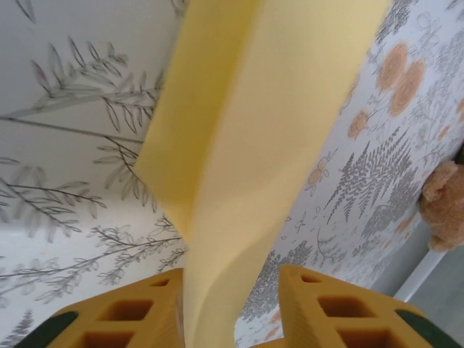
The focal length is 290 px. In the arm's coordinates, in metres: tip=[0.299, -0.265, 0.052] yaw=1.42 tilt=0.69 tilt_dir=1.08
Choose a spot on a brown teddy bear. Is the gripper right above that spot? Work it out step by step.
Brown teddy bear: at (442, 199)
Going straight down, the gripper lands at: (176, 215)
Offset right in the picture ≈ 0.382 m
Offset up in the picture ≈ -0.200 m, after correcting for the viewing angle (in raw pixels, the point is above the landing spot)
Picture right, in the arm's axes = (cos(yaw), sin(yaw)) = (cos(1.42), sin(1.42)) = (0.150, 0.989)
Picture up, in the arm's axes = (-sin(yaw), cos(yaw)) = (-0.989, 0.150)
Move = offset right × picture right + offset up × picture up = 0.382 × (0.150, 0.989) + (-0.200) × (-0.989, 0.150) = (0.255, 0.348) m
Goal = tip + move = (0.299, -0.265) + (0.255, 0.348) = (0.554, 0.083) m
Distance to move = √(0.255² + 0.348²) = 0.431 m
Lined up (within 0.02 m)? 0.431 ≥ 0.02, so no
